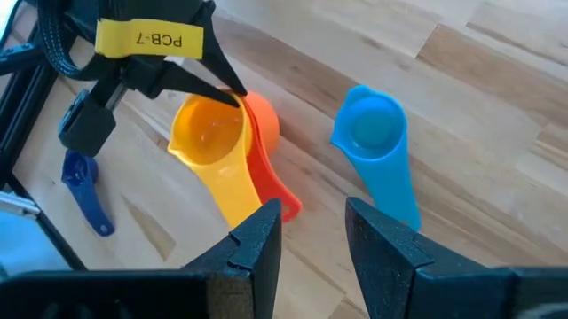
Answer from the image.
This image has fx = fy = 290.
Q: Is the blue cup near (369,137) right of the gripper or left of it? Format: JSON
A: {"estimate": "right"}
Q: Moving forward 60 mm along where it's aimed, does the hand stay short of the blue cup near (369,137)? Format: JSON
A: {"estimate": true}
